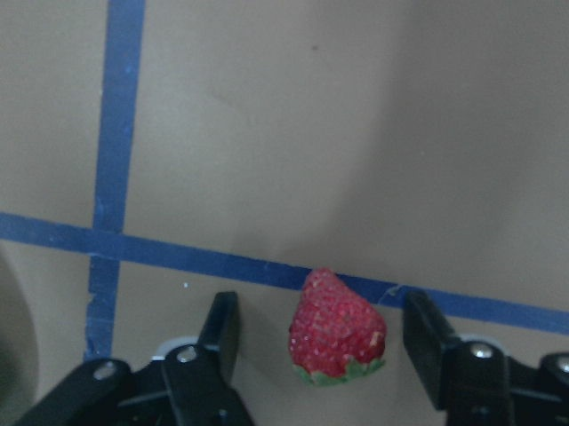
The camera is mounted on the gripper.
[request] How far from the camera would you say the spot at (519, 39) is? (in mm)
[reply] 122 mm.
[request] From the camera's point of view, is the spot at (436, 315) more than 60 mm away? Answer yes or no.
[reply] Yes.
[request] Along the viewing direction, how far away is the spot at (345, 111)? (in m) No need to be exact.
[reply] 0.13 m.
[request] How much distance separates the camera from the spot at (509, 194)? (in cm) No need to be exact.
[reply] 14 cm.
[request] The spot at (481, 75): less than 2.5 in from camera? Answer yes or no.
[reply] No.
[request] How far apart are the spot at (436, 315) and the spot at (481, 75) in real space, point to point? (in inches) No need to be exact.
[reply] 3 in.
